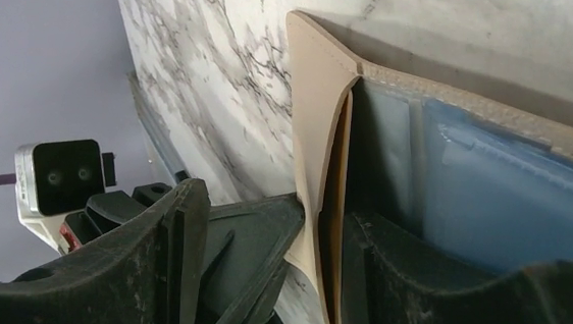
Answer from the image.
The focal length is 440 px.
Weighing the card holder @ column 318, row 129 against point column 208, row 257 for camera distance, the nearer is the card holder @ column 318, row 129.
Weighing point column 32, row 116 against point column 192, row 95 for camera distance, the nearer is point column 192, row 95.
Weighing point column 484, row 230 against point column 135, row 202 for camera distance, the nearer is point column 484, row 230.
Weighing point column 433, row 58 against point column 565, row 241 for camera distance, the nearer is point column 565, row 241.
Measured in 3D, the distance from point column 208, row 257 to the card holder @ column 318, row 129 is 9 cm.
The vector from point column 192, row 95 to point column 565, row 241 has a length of 26 cm.
